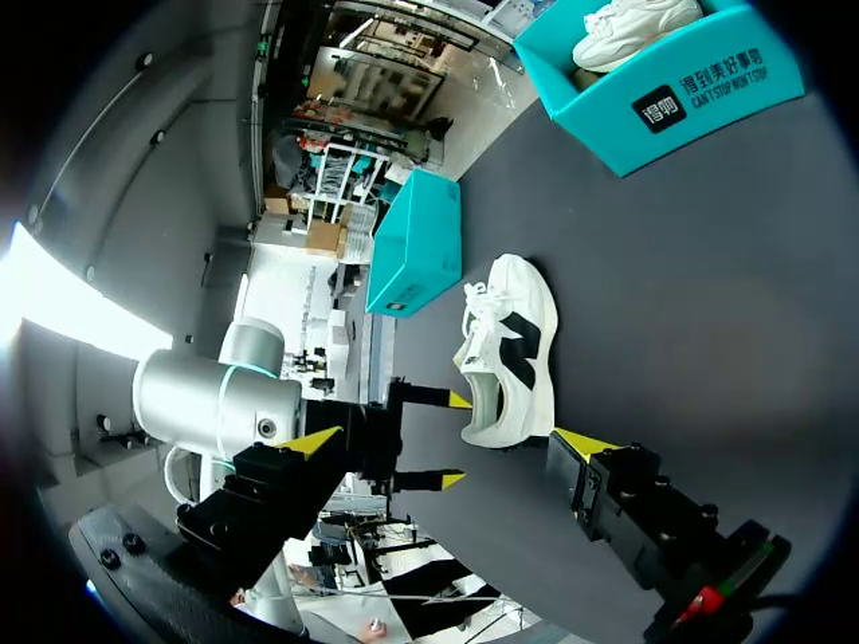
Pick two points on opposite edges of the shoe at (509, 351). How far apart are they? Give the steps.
True size: about 12.4 cm
Endpoints: (459, 349), (548, 353)
Size in pixels = sqrt((548 - 459)^2 + (353 - 349)^2) = 89 px
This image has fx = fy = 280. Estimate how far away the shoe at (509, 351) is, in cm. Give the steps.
Depth = focal length * true size / size in pixels = 280 * 12.4 / 89 = 39.0 cm
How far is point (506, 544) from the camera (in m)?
0.383
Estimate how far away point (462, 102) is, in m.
2.787
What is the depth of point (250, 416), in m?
0.192
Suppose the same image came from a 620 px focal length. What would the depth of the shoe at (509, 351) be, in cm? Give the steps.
Depth = focal length * true size / size in pixels = 620 * 12.4 / 89 = 86.4 cm
